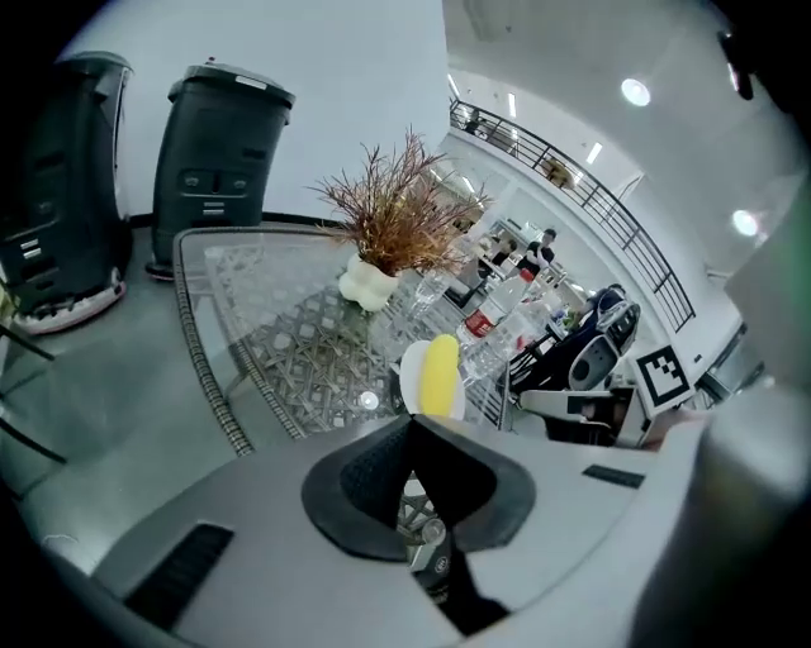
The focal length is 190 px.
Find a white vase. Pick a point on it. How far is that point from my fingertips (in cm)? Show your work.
Where the fingertips would meet: pixel (421, 410), depth ~ 11.0 cm
White vase: pixel (361, 284), depth ~ 30.6 cm
Ahead = object depth - fingertip depth = 30.6 - 11.0 = 19.6 cm
Right of the fingertips ~ -8.4 cm
Down from the fingertips ~ -11.7 cm
Straight-line distance = sqrt(ahead**2 + right**2 + down**2) = sqrt(19.6**2 + (-8.4)**2 + (-11.7)**2) = 24.3 cm
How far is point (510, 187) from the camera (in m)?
3.457
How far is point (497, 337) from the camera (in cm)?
35.2
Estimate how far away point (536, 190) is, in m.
3.196
